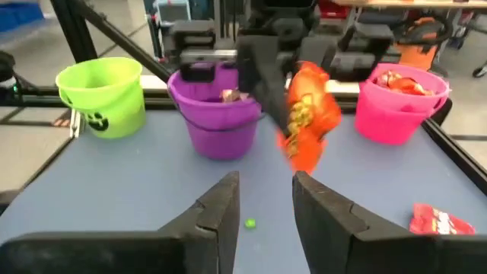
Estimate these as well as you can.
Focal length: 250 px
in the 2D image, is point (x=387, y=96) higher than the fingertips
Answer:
Yes.
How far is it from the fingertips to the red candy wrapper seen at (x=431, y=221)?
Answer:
Something like 34.6 cm.
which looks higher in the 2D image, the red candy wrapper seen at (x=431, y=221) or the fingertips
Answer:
In the 2D image, the fingertips appear higher than the red candy wrapper seen at (x=431, y=221).
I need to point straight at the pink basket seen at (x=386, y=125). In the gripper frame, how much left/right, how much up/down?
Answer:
It's 25.3 cm to the right and 8.4 cm down.
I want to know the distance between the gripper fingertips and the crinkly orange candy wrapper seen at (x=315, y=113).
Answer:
That's about 5.5 cm.
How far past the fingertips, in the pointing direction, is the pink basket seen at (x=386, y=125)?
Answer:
It's 34.1 cm.
